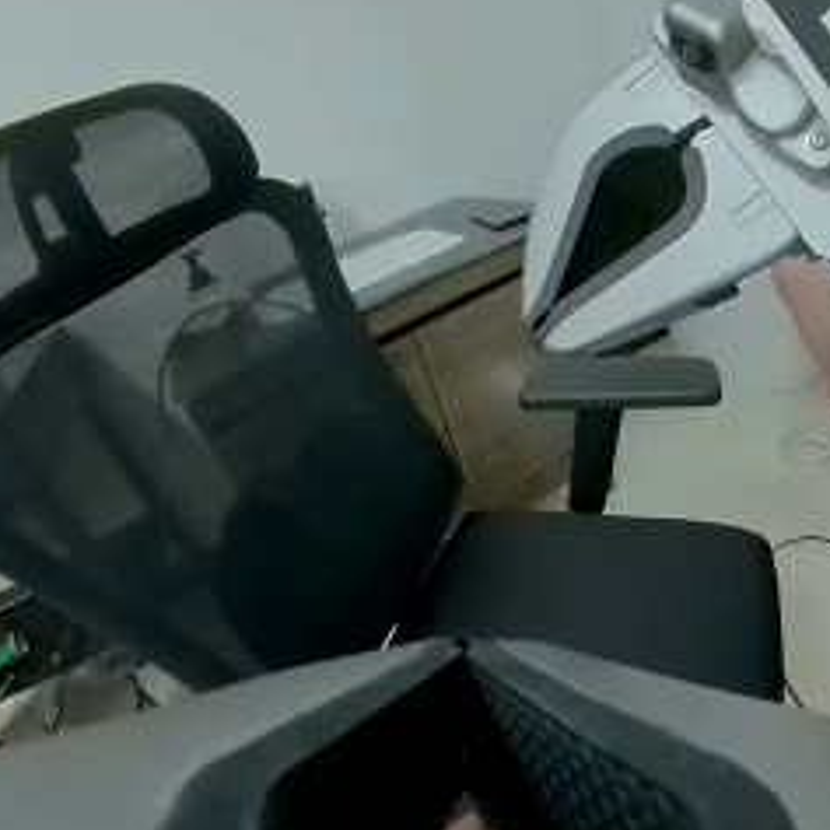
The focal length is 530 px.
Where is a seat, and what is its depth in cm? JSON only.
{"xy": [155, 415], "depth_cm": 44.5}
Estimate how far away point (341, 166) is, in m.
1.188
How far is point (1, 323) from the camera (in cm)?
34.1
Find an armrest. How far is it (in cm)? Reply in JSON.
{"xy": [569, 383], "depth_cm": 63.4}
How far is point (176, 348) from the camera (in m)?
0.473
